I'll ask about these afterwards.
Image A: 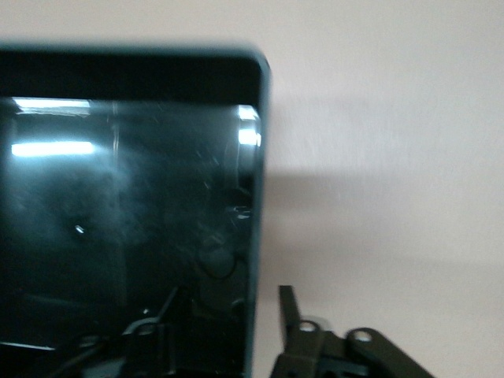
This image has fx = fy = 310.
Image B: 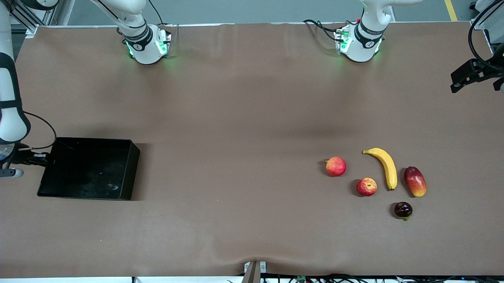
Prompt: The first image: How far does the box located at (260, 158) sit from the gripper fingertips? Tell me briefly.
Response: 3.1 inches in a straight line.

